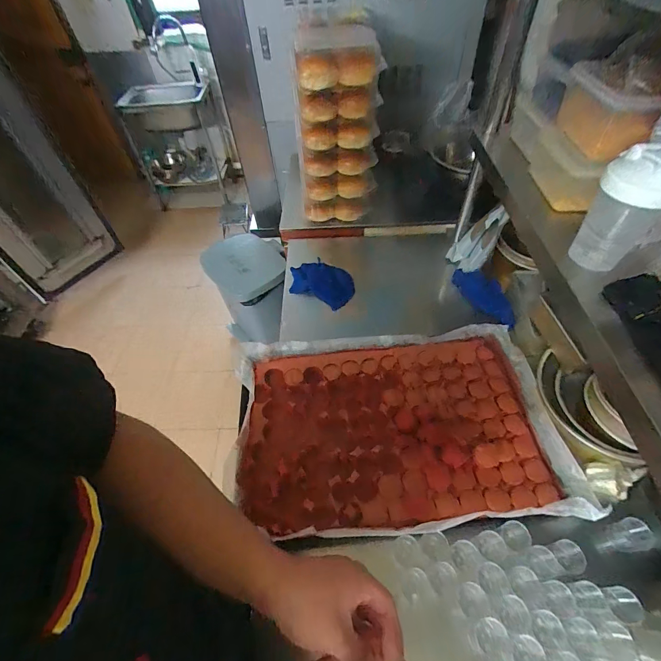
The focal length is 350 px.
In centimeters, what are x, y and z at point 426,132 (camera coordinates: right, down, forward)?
(34.1, -70.5, 125.8)

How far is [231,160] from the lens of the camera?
2.579 m

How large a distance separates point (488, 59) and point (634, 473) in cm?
136.6

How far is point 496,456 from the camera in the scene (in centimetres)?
66.0

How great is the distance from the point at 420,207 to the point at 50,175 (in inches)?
67.81

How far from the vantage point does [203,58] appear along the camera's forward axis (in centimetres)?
206.2

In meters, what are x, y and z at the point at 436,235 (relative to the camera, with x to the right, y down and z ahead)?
(0.337, -0.300, 1.122)

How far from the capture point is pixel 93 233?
191.6 cm

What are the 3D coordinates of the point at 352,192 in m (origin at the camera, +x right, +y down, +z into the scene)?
(0.064, -0.411, 1.055)

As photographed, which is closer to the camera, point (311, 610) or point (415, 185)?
point (311, 610)

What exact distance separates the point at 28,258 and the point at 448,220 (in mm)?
1915

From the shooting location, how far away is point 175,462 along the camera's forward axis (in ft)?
1.276

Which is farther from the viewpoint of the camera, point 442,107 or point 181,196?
point 181,196

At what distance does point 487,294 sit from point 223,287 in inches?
40.43

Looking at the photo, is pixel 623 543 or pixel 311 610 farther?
pixel 623 543

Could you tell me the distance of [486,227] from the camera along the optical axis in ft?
2.925

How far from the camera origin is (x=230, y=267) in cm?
152.6

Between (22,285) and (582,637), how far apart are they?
2325 mm

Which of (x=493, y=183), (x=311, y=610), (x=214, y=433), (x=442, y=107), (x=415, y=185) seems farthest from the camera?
(x=214, y=433)

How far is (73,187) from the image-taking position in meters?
1.689

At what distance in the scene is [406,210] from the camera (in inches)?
43.29

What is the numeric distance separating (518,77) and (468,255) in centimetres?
41.0

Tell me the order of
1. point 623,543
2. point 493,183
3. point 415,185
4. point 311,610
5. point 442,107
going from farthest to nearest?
1. point 442,107
2. point 415,185
3. point 493,183
4. point 623,543
5. point 311,610
